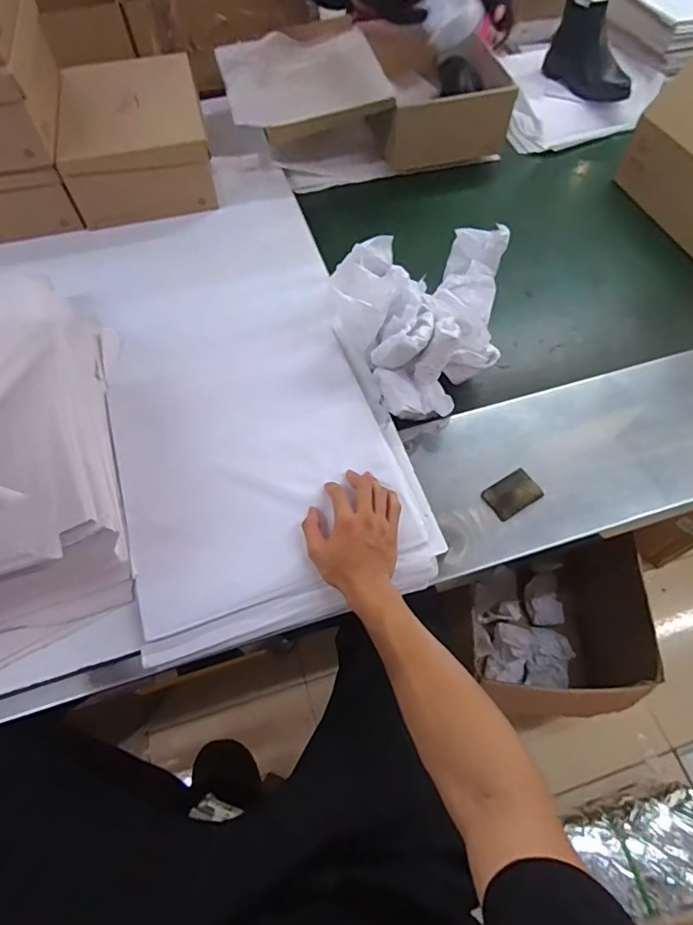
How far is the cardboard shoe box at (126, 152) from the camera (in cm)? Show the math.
Endpoints: (114, 61), (139, 222)
True size: about 31.4 cm
Size in the image = sqrt((139 - 114)^2 + (222 - 61)^2) = 163 px
Focal length: about 500 px
Distance = focal length * true size / size in the image = 500 * 31.4 / 163 = 96.3 cm
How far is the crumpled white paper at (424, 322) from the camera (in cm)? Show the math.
Endpoints: (390, 236), (391, 415)
True size: about 27.9 cm
Size in the image = sqrt((391 - 390)^2 + (415 - 236)^2) = 179 px
Distance = focal length * true size / size in the image = 500 * 27.9 / 179 = 77.9 cm
